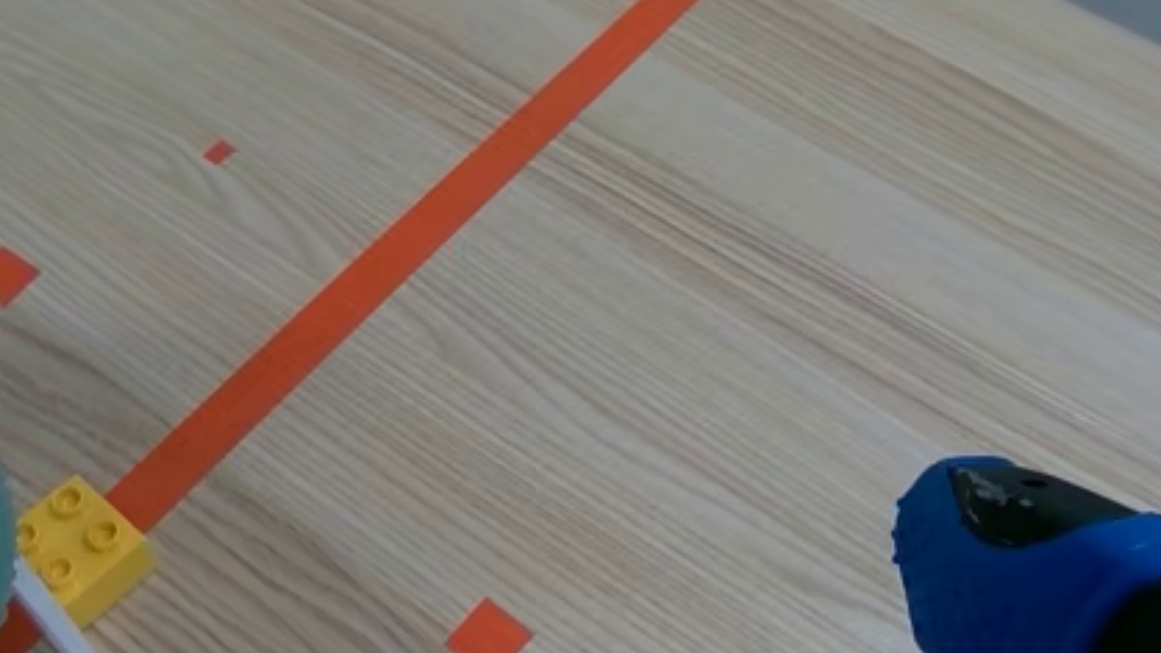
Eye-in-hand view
<question>The small yellow brick @ (x=87, y=554): how wide? Measure in cm.</question>
<answer>Maybe 2.8 centimetres.</answer>
<question>Find the distance between the small yellow brick @ (x=87, y=554) and the camera. Measure in cm.</question>
<answer>Somewhere near 31.6 centimetres.</answer>
